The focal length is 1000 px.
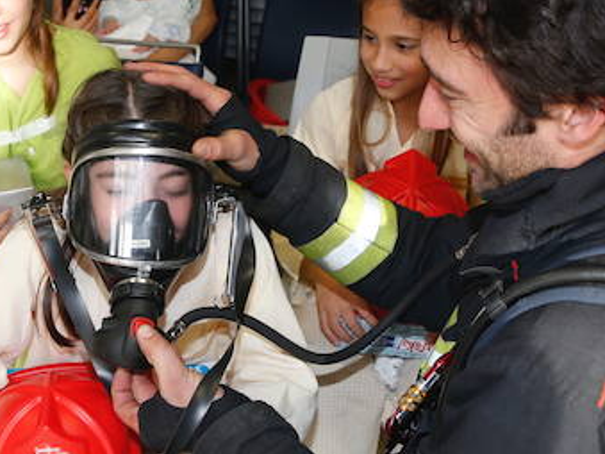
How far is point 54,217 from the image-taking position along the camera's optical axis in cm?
156

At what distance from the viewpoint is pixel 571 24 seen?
3.52 ft

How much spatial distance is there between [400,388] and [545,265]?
879 millimetres

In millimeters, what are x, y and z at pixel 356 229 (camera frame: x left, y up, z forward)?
(-82, -4, 1637)

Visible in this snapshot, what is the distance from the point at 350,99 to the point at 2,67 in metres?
0.81

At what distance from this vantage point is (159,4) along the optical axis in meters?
3.52

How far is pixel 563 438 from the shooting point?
0.98 m

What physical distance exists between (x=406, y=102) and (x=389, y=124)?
7 cm

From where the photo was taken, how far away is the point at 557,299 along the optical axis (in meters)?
1.04

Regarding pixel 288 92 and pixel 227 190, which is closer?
pixel 227 190

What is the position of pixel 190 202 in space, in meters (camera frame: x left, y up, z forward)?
(0.16, 0.03, 1.44)

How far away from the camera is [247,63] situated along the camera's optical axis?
386 cm

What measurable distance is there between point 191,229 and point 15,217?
2.01 ft

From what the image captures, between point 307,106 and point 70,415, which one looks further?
point 307,106

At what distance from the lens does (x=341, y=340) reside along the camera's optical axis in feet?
6.88

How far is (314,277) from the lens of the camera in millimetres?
2213

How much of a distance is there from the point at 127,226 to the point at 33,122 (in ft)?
3.05

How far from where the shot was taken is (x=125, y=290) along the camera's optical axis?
4.61 ft

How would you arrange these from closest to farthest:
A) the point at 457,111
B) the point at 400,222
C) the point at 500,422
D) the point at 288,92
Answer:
1. the point at 500,422
2. the point at 457,111
3. the point at 400,222
4. the point at 288,92

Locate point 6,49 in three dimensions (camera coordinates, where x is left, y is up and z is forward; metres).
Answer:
(0.65, 0.39, 2.14)

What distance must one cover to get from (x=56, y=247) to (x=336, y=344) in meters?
0.78

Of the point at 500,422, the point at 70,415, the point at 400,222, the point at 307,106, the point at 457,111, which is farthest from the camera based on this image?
the point at 307,106

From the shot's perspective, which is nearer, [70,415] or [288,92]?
[70,415]
